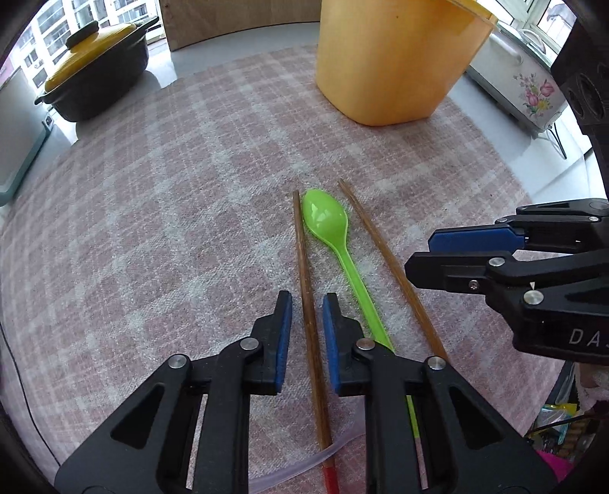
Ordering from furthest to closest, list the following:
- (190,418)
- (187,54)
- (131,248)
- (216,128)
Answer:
1. (187,54)
2. (216,128)
3. (131,248)
4. (190,418)

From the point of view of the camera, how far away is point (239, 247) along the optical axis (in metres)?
0.135

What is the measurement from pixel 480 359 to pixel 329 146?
0.661ft

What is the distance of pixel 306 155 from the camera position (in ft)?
0.533

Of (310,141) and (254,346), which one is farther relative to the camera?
(310,141)

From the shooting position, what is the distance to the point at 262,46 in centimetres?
23.1

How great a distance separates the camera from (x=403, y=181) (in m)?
0.163

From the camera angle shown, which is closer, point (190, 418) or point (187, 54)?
point (190, 418)

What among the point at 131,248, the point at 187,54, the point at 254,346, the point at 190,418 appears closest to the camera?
the point at 190,418

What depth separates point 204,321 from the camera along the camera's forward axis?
0.118m

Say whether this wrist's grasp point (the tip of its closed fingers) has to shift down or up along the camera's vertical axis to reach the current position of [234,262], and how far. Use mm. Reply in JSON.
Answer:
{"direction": "up", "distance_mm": 22}

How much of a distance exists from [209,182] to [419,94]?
17.9 centimetres

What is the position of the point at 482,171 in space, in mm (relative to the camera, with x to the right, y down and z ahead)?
(184, -72, 185)

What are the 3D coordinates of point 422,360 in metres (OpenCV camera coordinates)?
(0.074, 0.076, 0.120)

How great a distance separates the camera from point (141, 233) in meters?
0.131

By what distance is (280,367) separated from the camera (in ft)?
0.235

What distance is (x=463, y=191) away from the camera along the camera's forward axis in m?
0.171

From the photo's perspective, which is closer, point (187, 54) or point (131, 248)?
point (131, 248)

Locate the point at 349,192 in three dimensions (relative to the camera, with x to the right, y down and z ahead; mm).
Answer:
(29, -32, 152)

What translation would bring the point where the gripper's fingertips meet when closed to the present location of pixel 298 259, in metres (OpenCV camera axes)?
(-0.004, -0.024, 0.004)

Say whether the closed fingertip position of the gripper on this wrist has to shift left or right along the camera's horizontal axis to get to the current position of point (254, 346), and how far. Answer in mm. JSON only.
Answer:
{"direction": "left", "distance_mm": 17}

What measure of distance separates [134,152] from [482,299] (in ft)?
1.010

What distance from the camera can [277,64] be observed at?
8.23 inches

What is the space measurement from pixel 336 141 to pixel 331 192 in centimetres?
4.9

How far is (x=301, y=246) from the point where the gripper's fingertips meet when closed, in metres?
0.032

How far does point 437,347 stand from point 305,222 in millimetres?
119

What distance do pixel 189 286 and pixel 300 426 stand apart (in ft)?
0.344
